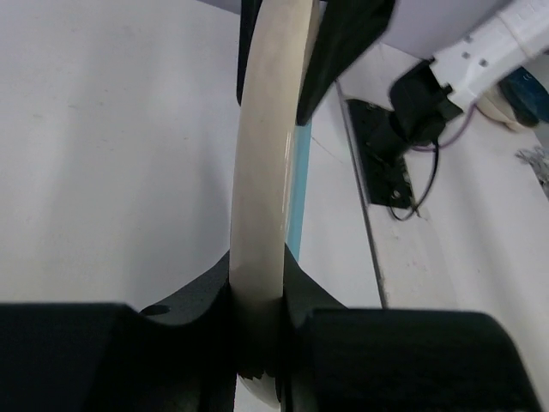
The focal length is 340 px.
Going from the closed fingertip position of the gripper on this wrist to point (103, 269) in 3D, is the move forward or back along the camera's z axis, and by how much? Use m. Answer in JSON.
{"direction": "forward", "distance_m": 0.152}

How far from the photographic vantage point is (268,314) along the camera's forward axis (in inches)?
3.70

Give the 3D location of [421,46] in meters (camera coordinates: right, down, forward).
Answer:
(0.315, -0.343, 0.707)

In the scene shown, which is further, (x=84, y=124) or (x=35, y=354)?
(x=84, y=124)

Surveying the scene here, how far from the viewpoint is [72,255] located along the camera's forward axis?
29.7 cm

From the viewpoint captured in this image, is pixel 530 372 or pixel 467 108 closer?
pixel 467 108

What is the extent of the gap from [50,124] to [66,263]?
148 mm

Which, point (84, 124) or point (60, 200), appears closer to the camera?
point (60, 200)

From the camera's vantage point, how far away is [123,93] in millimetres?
389

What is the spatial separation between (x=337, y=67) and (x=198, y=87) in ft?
1.090

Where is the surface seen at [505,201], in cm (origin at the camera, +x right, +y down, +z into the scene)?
(44.4, -1.3, 63.4)

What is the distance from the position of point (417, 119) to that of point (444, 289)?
0.776 ft

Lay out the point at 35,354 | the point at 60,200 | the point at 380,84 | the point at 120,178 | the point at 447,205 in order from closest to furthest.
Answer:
the point at 35,354
the point at 60,200
the point at 120,178
the point at 447,205
the point at 380,84

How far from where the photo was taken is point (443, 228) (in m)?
0.526

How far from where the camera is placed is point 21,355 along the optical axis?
0.032 m

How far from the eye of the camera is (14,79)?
343 mm

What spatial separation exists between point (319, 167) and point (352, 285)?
0.164 meters

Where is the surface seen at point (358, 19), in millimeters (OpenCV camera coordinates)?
(37, -82, 144)

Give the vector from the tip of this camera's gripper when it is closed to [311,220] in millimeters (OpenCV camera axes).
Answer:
(54, -3, 270)

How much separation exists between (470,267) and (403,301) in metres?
0.170

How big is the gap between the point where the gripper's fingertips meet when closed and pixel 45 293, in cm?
22.9

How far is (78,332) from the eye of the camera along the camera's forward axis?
3.3cm

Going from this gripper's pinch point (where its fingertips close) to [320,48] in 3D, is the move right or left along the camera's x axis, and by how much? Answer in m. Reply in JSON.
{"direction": "right", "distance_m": 0.024}

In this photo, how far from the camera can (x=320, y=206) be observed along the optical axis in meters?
0.436

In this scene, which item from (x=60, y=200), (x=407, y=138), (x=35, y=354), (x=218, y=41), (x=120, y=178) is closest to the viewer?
(x=35, y=354)

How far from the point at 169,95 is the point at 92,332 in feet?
1.410

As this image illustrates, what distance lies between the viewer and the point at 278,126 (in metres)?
0.090
